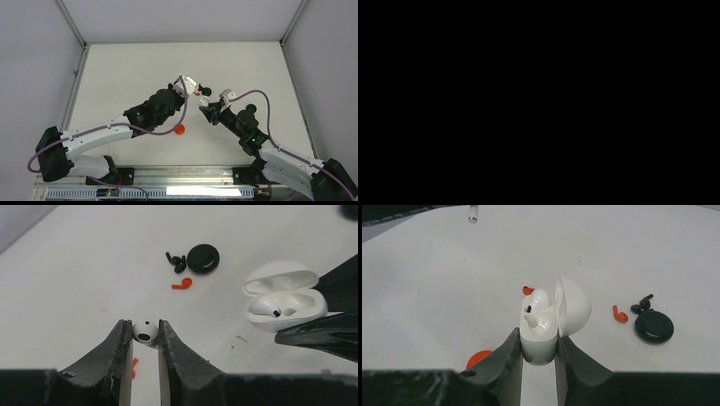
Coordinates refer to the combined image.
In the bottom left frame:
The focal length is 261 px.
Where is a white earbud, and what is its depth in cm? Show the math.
Pixel: (145, 332)
Edges: (143, 343), (147, 321)
Size in the image = √((147 - 143)² + (343 - 321)²) = 22 px
Real size ≈ 1.3 cm
Depth = focal length · real size / size in the image = 261 · 1.3 / 22 = 15.4 cm
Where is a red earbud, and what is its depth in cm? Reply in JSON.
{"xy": [182, 285], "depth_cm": 39.5}
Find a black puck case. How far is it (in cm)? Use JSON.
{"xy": [203, 258], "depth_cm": 38.9}
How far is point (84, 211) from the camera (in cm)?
54.2
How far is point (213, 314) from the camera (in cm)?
36.8
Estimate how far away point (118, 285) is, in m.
0.440
